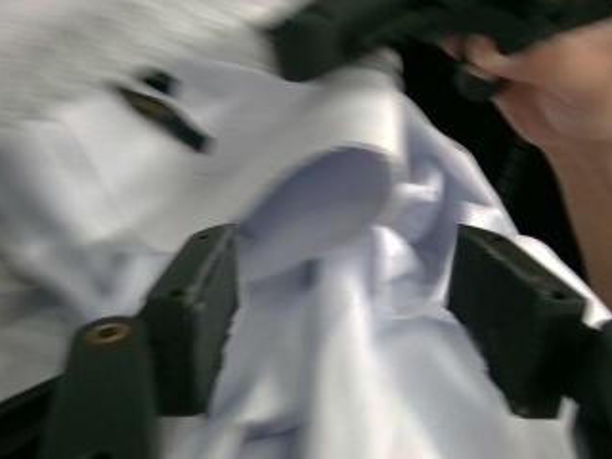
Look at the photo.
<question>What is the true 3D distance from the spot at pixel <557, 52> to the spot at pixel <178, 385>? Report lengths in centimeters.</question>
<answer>17.2 centimeters</answer>
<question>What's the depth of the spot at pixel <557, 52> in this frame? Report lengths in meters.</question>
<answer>0.155 meters</answer>
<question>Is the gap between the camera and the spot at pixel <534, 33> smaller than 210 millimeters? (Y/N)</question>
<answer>Y</answer>
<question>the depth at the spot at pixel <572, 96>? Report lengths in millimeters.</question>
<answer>173 millimeters</answer>
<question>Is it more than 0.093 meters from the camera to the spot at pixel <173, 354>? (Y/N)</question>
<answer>N</answer>
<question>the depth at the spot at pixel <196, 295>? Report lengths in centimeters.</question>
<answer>6.9 centimeters</answer>
